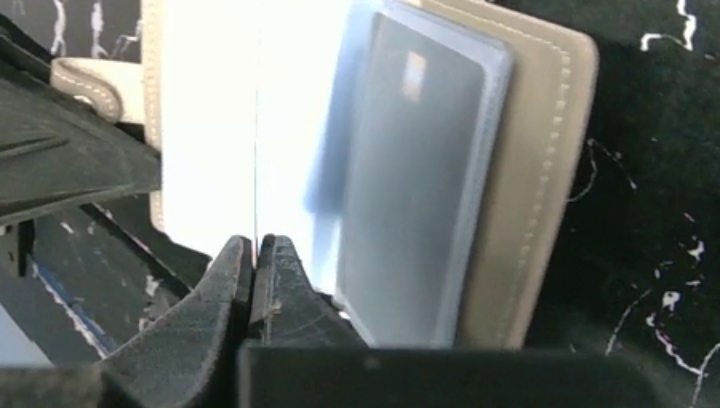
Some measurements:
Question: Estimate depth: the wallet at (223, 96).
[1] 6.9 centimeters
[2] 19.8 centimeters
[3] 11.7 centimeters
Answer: [2] 19.8 centimeters

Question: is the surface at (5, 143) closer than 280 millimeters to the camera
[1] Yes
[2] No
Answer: [1] Yes

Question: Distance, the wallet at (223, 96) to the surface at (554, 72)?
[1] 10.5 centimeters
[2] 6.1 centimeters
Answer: [1] 10.5 centimeters

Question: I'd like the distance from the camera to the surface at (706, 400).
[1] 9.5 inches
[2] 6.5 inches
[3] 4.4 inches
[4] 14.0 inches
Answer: [2] 6.5 inches

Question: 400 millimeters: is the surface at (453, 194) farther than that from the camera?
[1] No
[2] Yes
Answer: [1] No

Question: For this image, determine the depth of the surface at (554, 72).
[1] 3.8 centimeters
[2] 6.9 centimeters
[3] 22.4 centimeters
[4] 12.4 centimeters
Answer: [4] 12.4 centimeters

